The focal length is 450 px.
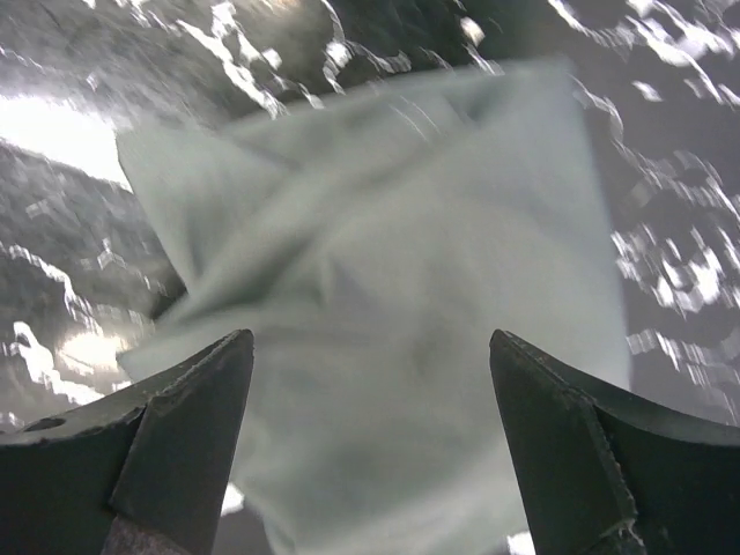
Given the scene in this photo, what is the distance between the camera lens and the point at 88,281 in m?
0.175

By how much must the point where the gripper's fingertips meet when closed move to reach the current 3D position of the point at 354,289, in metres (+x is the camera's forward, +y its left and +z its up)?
(0.035, 0.006, 0.016)

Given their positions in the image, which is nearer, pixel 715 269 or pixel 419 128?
pixel 419 128

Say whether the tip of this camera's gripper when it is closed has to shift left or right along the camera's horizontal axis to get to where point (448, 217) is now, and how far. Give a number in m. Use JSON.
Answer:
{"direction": "right", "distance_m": 0.033}

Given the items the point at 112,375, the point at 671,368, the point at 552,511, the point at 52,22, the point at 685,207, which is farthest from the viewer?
the point at 671,368

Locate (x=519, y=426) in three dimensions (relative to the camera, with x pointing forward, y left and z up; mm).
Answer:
(120, -39, -38)

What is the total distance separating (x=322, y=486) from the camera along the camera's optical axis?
0.198 metres

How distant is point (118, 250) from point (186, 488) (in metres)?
0.113

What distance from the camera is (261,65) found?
17.0cm

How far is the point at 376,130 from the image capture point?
18.3 centimetres

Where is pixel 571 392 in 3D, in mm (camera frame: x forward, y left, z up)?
(92, -40, -22)

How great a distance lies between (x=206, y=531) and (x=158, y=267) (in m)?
0.107

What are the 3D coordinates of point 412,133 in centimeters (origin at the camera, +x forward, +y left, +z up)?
(18.5, -1.5, 6.1)

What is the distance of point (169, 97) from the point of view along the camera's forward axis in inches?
6.52

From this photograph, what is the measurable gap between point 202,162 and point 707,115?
24.3 cm

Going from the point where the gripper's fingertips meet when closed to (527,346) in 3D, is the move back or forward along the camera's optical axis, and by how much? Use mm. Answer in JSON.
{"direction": "back", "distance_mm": 23}

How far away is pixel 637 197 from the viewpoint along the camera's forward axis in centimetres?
22.9

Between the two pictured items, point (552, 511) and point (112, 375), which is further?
point (112, 375)

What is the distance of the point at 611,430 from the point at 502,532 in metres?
0.215

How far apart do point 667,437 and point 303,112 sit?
161mm

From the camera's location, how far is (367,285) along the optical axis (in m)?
0.185

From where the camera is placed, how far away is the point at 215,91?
0.554 ft

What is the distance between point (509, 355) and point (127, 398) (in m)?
0.096

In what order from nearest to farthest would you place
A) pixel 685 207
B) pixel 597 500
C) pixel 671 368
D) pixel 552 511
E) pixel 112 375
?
pixel 597 500 < pixel 552 511 < pixel 112 375 < pixel 685 207 < pixel 671 368

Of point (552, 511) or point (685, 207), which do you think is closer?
point (552, 511)

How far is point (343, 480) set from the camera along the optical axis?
0.201 meters

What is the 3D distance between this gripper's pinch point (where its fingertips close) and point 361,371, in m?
0.053
